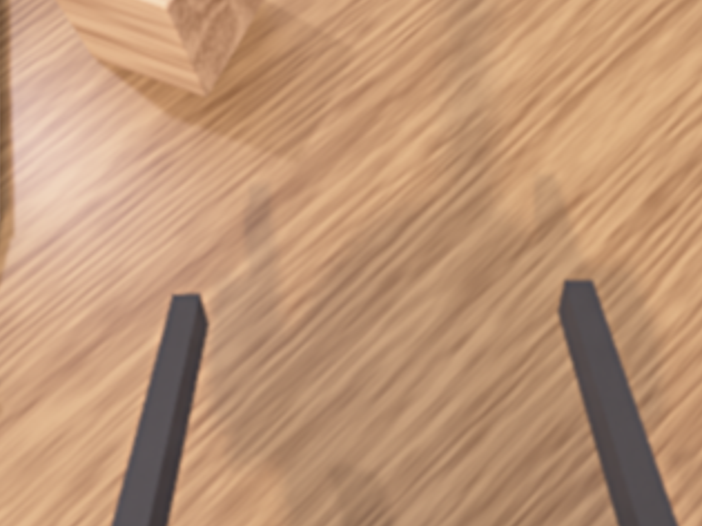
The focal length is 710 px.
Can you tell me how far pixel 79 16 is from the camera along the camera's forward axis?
0.207m

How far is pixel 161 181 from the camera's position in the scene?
0.211 metres

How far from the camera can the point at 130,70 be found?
225 millimetres

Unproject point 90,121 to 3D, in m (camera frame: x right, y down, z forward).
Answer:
(-0.081, -0.044, 0.221)

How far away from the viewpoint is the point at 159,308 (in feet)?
0.648

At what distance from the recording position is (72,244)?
20.6 cm

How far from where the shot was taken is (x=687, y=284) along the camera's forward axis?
0.622 ft

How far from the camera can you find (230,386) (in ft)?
0.618

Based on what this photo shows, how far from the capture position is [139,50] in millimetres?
210

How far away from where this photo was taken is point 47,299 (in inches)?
7.90
